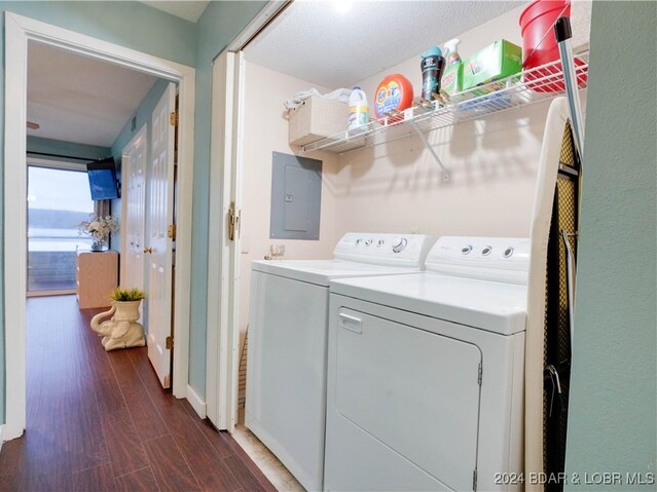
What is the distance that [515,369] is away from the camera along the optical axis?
31.0 inches

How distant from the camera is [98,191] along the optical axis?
4.98m

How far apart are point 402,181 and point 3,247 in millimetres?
2122

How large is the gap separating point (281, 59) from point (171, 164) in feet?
3.25

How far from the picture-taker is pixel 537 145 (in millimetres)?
1480

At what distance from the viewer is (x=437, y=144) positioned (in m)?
1.90

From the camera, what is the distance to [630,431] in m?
0.49

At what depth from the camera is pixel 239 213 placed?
1752 millimetres

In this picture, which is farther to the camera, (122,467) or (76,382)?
(76,382)

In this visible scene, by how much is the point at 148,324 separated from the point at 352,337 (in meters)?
2.44

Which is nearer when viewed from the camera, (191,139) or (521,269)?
(521,269)

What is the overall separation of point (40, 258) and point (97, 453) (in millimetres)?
5195

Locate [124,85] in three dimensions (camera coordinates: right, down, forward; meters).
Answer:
(-1.88, -1.48, 3.11)

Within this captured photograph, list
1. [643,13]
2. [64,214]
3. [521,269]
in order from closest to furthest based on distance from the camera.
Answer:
[643,13] < [521,269] < [64,214]

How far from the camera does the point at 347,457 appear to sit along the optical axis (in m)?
1.20

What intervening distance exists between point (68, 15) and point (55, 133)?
400 centimetres

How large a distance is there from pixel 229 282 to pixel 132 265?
256 centimetres

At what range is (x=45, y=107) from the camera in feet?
12.3

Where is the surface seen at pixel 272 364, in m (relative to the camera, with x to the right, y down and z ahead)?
(-0.27, 0.57, 1.61)

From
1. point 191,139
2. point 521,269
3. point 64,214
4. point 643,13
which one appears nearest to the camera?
point 643,13

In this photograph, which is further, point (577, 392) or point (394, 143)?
point (394, 143)

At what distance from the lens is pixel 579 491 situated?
1.73ft

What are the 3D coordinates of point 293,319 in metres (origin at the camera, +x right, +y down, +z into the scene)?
(-0.15, 0.32, 1.48)
